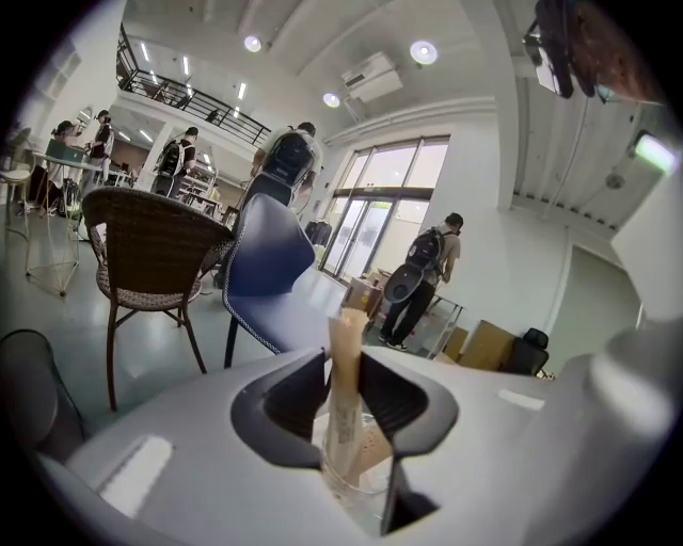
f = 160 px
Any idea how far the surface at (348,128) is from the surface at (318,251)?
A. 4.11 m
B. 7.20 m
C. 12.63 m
A
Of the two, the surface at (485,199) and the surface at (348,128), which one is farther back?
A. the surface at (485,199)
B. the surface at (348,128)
B
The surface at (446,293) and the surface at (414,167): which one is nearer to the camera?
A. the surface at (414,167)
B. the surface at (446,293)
B
